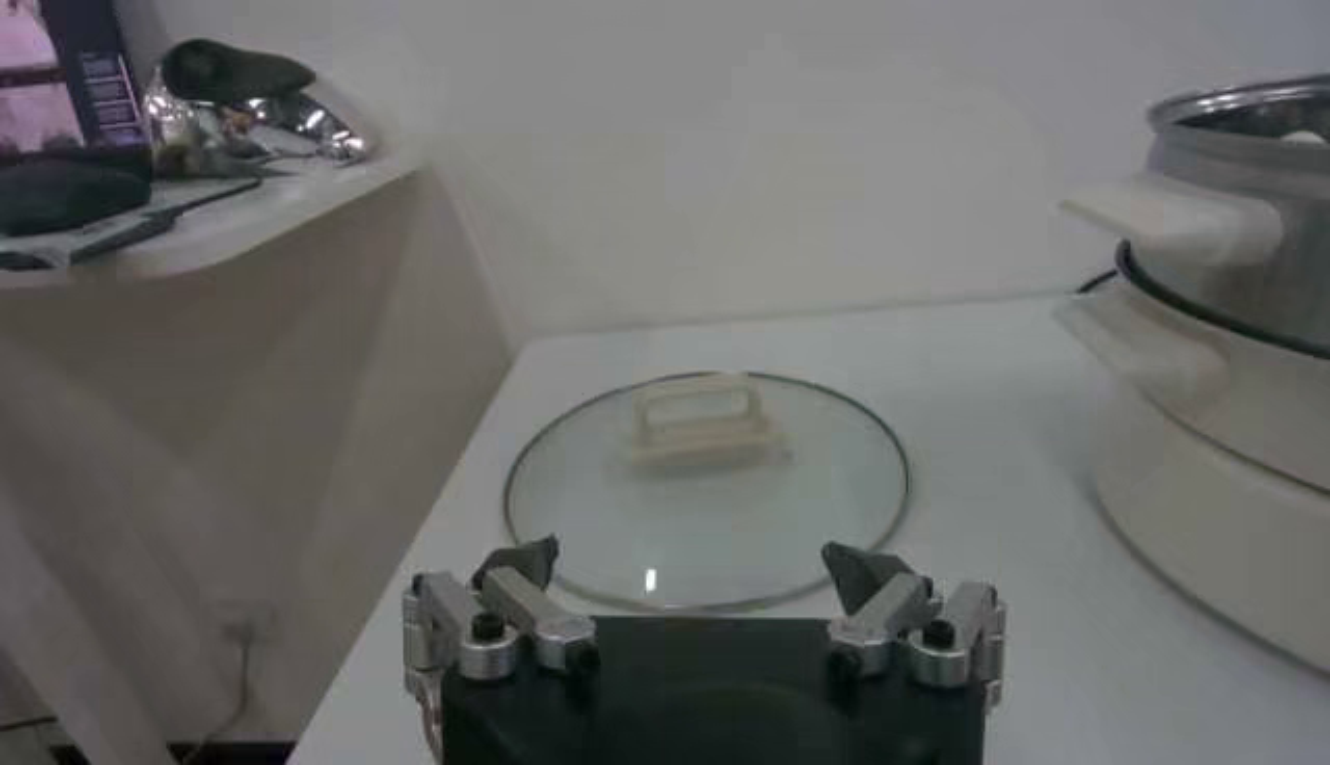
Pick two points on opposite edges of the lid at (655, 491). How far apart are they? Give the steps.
Actual size ≈ 27.5 cm
Endpoints: (506, 491), (907, 491)
Apparent size = 907 − 506 = 401 px
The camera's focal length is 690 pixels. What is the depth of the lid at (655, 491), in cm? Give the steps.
Distance from the camera = focal length × actual size / apparent size = 690 × 27.5 / 401 = 47.3 cm
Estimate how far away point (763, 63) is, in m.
0.616
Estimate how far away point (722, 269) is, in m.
0.704
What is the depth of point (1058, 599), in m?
0.357
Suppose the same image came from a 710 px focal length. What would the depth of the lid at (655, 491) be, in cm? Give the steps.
Distance from the camera = focal length × actual size / apparent size = 710 × 27.5 / 401 = 48.7 cm
